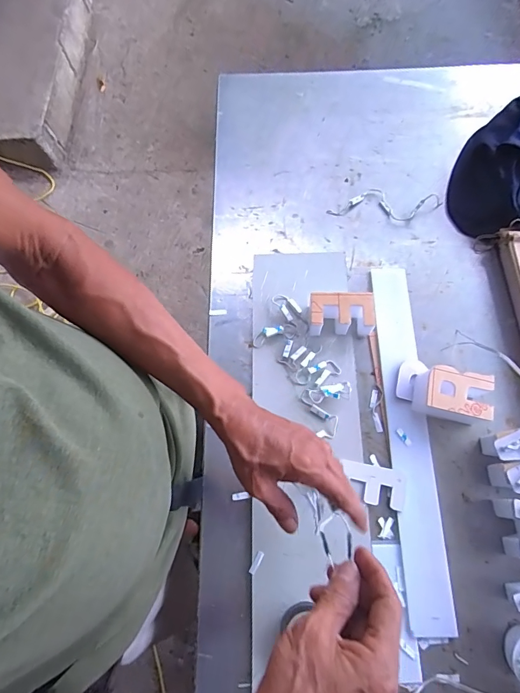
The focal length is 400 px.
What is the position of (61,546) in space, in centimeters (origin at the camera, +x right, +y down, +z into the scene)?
(-12.4, 12.5, 25.1)

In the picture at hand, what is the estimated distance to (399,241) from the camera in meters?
0.610

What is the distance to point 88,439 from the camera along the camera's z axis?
0.277 m

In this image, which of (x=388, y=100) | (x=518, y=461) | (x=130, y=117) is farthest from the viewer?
(x=130, y=117)

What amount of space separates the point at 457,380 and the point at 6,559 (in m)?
0.470

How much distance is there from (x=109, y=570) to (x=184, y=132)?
5.827 ft

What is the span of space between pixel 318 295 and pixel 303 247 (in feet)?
0.370

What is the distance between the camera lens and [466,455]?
50.4 centimetres

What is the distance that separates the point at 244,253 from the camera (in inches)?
24.01

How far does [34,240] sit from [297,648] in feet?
1.163

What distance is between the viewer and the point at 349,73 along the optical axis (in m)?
0.718

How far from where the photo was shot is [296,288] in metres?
0.582

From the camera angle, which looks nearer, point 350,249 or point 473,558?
point 473,558

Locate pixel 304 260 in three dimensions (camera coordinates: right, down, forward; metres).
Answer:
(0.067, -0.128, 0.600)

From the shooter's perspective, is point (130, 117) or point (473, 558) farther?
point (130, 117)

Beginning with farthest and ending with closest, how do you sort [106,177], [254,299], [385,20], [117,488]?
1. [385,20]
2. [106,177]
3. [254,299]
4. [117,488]

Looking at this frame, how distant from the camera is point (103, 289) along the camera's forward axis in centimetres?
36.0

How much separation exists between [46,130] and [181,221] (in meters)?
0.623

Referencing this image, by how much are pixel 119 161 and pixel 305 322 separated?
133.4 centimetres

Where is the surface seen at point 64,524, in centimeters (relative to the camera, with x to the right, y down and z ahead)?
(-12.4, 11.3, 25.5)

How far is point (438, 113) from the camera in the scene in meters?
0.702

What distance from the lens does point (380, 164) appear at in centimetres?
65.9

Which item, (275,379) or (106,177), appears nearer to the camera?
(275,379)
